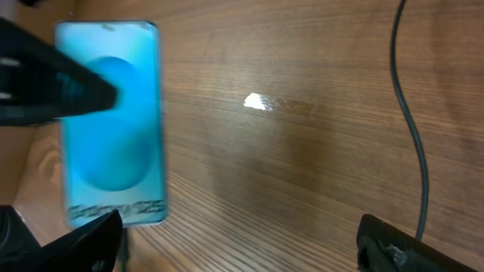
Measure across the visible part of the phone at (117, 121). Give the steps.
Physical span ~ 6.8 cm
Endpoints: (61, 124), (162, 120)
Span in pixels = sqrt((162 - 61)**2 + (124 - 120)**2) = 101 px
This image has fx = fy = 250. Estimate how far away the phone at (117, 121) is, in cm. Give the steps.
Distance = focal length * physical span / span in pixels = 250 * 6.8 / 101 = 16.8 cm
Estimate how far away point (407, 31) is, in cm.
22.9
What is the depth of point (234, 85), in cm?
33.3
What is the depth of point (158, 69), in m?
0.175
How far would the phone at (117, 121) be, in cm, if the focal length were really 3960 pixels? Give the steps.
Distance = focal length * physical span / span in pixels = 3960 * 6.8 / 101 = 266.6 cm
